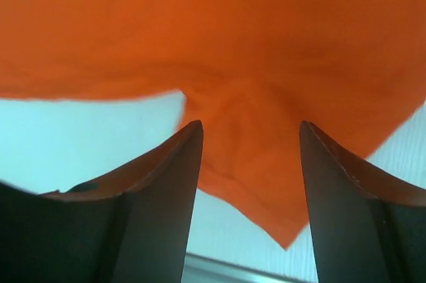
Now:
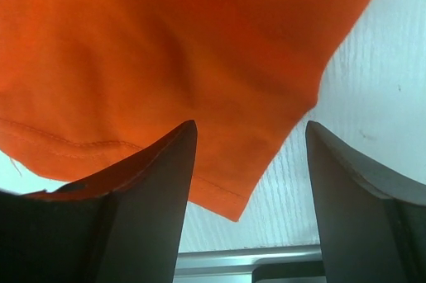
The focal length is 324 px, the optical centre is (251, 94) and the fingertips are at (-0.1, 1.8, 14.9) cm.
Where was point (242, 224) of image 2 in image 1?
[289, 254]
